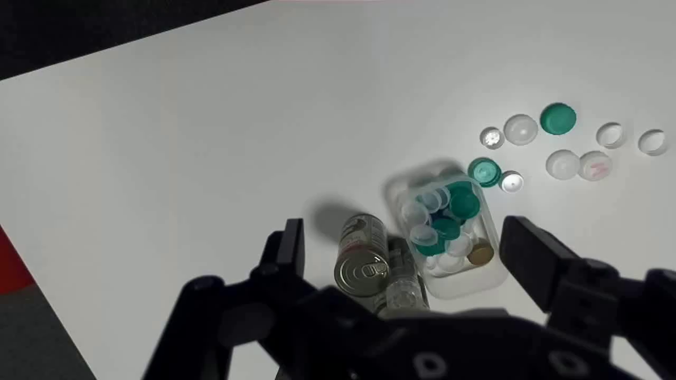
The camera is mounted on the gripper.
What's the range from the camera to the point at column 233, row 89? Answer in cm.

Around 50.8cm.

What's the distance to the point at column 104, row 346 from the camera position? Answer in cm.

Depth: 73.1cm.

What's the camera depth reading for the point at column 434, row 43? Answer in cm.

46.0cm, roughly.

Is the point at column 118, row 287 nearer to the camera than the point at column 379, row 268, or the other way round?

I'd say the point at column 379, row 268.

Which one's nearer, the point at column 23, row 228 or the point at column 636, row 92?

Pretty sure it's the point at column 636, row 92.

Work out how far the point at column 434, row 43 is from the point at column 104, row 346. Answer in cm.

It's about 82.3cm.

